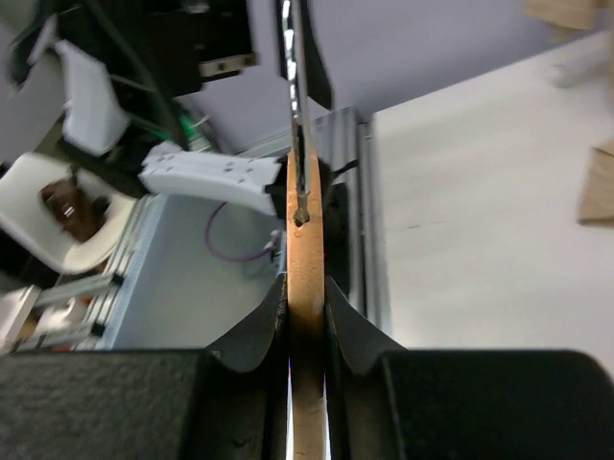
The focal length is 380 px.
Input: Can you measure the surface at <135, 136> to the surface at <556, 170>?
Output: roughly 562 millimeters
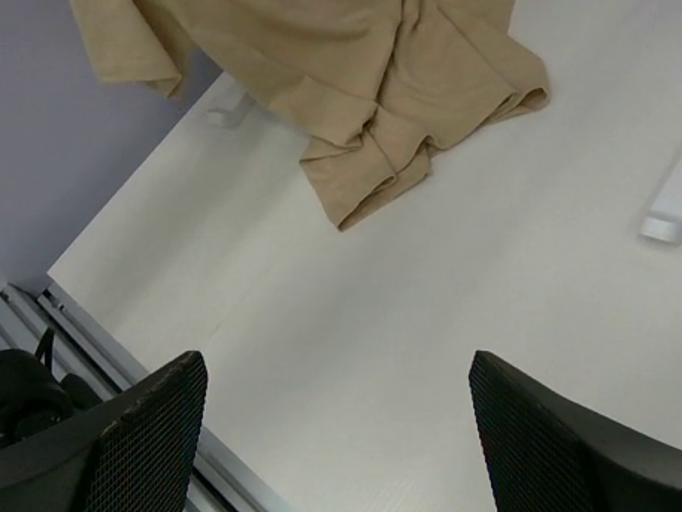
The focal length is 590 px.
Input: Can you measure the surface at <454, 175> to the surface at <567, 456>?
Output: roughly 495 millimeters
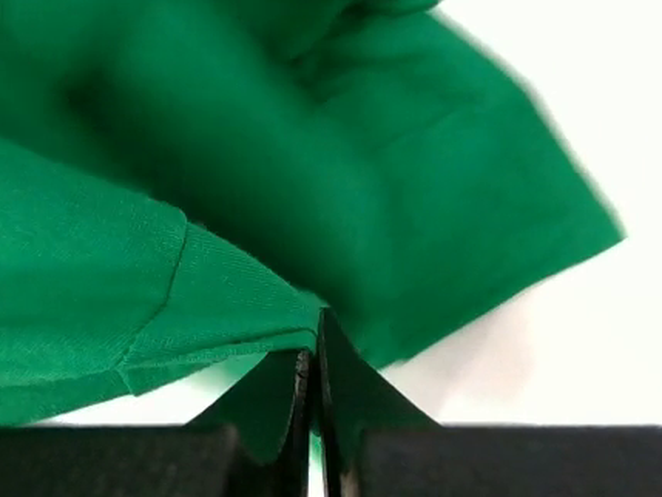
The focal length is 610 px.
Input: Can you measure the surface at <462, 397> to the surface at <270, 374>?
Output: roughly 213 millimeters
